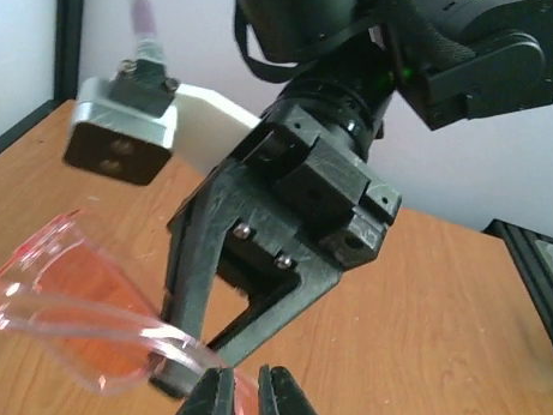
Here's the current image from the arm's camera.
Find the distance between the spot at pixel (290, 185) and the camera. [centimetres] Tell me briefly. -> About 18.4 centimeters from the camera.
What's the length of the vector from the spot at pixel (73, 78) to the spot at pixel (40, 266) in centimetres? Answer in a sentence. -> My estimate is 64.7 centimeters.
How much is the distance from the spot at pixel (467, 137) to the spot at pixel (290, 185) in centimetres? Answer in a sentence. -> That's roughly 61.2 centimeters.
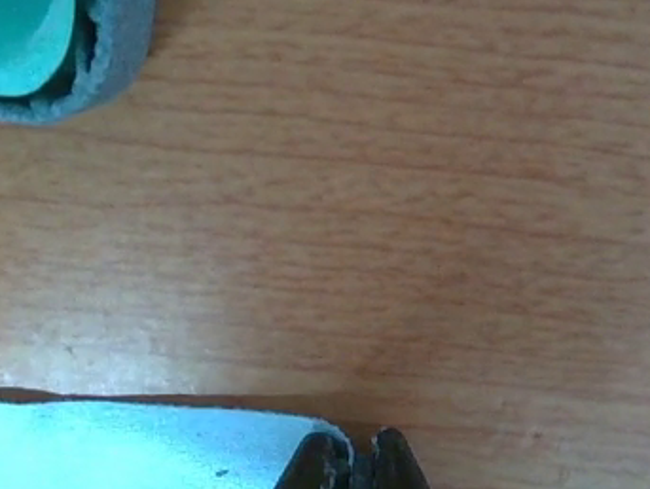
Find the distance between the spot at pixel (4, 54) and the camera. [centimetres] Tell me briefly. -> About 6.9 centimeters from the camera.
What's the length of the vector from the spot at pixel (395, 199) to the spot at pixel (378, 404) in centimetres? Answer in a sentence. -> My estimate is 2.7 centimeters.
How much is the distance from the spot at pixel (353, 387) to the spot at pixel (112, 44) in centimetres? Answer in a sentence. -> That's roughly 5.1 centimeters.
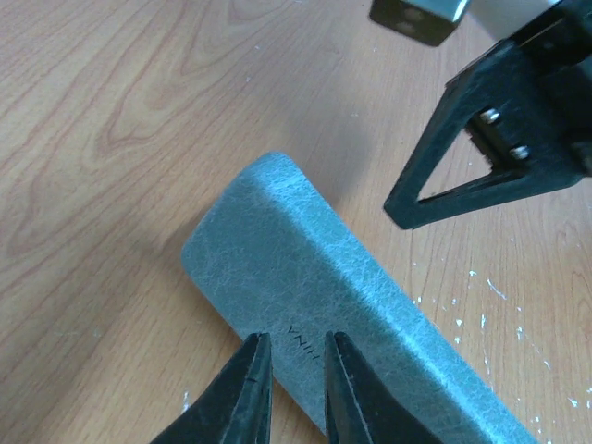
Find the distance between the spot at pixel (203, 87) and the camera. [centimetres] Tell me briefly. -> About 21.6 centimeters from the camera.
What's the length of the vector from the spot at pixel (253, 17) to the spot at pixel (546, 60) in centimetres? Answer in a sentence. -> My estimate is 20.3 centimeters.
How much is the distance from the spot at pixel (36, 234) to the spot at pixel (229, 277) in centimetres? Answer in a sentence. -> That's roughly 8.0 centimeters.
